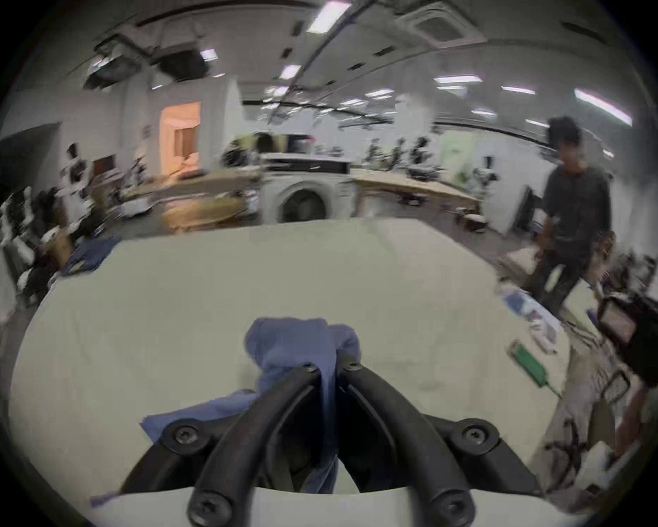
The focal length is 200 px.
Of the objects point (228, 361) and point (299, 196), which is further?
point (299, 196)

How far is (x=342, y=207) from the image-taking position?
4.592 feet

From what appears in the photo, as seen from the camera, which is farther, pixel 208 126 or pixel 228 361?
pixel 208 126

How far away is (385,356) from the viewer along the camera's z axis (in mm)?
367

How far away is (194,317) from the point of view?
381 millimetres

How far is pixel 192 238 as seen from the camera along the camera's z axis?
2.329ft

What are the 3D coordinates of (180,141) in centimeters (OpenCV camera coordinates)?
(-413.9, -343.5, 389.8)

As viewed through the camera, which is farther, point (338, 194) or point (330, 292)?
point (338, 194)

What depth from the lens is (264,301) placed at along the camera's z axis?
1.520ft

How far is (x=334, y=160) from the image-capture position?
120.3 centimetres

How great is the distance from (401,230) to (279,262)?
2.257ft

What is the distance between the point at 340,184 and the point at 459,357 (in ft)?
3.961

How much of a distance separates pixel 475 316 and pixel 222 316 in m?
0.685

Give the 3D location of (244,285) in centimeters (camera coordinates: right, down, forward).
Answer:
(-22.6, 5.8, 50.6)

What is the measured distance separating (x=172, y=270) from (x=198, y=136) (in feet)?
19.174

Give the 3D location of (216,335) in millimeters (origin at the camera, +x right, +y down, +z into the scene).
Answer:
(-231, 148, 355)

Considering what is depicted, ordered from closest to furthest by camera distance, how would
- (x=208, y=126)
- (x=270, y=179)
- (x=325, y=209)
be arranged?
(x=270, y=179) < (x=325, y=209) < (x=208, y=126)

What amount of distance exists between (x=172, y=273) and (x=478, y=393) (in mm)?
857

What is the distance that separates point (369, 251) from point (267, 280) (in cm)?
40.0

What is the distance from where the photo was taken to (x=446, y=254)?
83.5 cm

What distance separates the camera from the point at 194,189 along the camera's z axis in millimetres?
1015

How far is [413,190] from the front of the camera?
4.834 ft

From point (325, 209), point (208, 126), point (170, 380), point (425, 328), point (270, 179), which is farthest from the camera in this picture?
point (208, 126)
